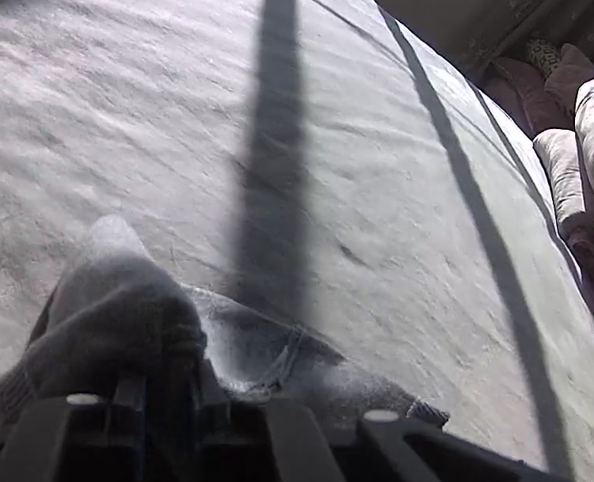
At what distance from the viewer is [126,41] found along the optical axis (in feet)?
1.381

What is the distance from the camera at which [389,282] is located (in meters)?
0.437

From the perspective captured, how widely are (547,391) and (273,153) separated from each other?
351 millimetres

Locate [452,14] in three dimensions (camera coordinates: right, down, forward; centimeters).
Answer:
(69.1, -93.1, 232.0)

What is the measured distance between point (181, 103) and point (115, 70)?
54 millimetres

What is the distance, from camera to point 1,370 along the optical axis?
0.194 m

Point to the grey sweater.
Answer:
(115, 308)

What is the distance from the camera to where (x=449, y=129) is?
3.030 feet

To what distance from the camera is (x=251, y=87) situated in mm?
510

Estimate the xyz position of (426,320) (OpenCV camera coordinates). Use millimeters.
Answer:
(99, 59, 440)

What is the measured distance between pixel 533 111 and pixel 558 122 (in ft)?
0.375

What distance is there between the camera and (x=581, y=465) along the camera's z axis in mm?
490

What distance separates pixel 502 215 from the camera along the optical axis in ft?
2.654

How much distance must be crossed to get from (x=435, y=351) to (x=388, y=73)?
1.932 ft

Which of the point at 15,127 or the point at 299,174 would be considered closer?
the point at 15,127

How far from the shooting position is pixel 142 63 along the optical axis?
41.4 cm

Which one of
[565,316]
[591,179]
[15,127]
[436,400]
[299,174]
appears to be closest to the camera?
[15,127]
